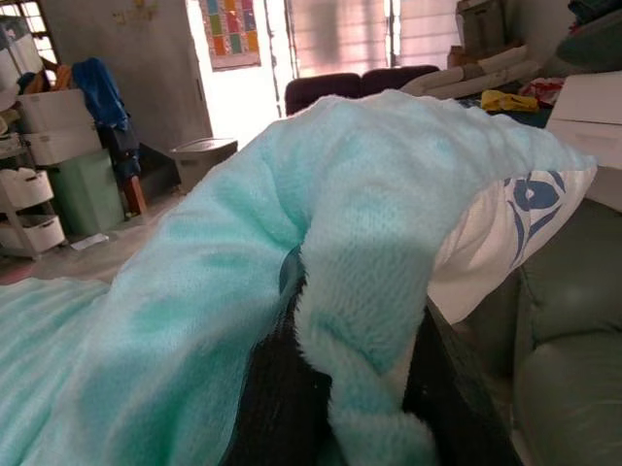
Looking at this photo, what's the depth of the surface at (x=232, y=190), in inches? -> ~4.6 in.
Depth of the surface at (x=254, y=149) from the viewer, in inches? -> ~5.0 in.
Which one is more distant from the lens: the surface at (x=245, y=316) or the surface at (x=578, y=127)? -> The surface at (x=578, y=127).
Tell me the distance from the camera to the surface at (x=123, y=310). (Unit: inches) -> ~3.6 in.
